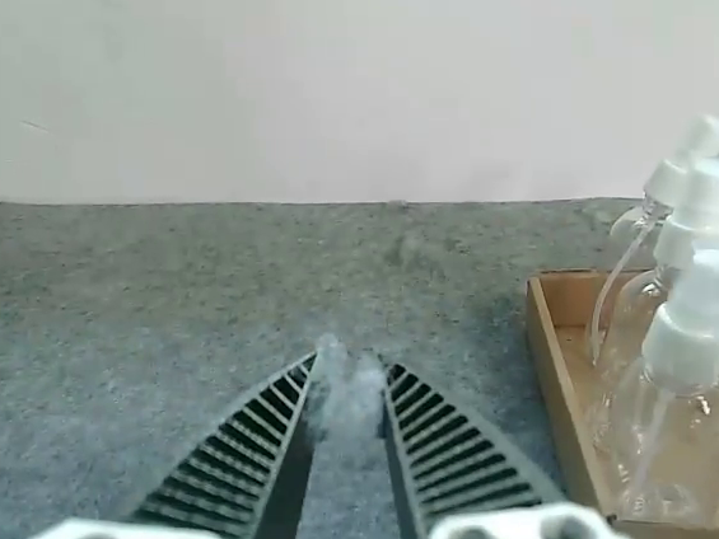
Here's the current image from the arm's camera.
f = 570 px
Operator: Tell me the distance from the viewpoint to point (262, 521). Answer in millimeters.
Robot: 88mm.
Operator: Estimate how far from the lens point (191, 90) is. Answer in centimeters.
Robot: 45.4cm.
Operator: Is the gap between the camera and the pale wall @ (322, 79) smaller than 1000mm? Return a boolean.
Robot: True
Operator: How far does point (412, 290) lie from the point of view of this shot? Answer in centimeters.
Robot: 39.6cm.
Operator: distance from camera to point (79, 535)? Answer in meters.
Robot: 0.074m.
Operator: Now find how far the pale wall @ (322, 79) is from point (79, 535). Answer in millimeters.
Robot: 408mm.
